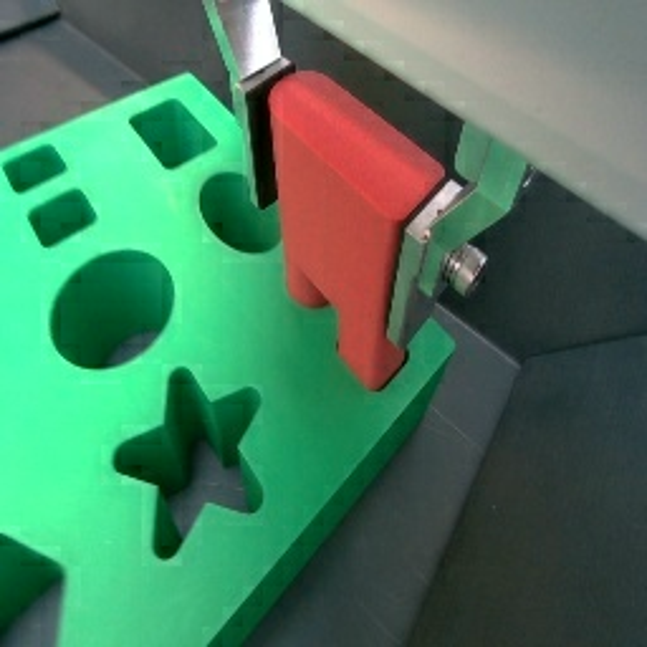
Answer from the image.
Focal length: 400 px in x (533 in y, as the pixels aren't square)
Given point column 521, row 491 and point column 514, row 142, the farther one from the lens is point column 521, row 491.
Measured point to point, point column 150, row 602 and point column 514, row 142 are 0.14 meters apart.
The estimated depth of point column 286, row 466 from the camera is 0.15 meters.
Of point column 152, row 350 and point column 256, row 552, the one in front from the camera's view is point column 256, row 552.
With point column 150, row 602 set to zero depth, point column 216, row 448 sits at 0.07 meters.
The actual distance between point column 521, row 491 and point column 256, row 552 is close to 0.13 meters.
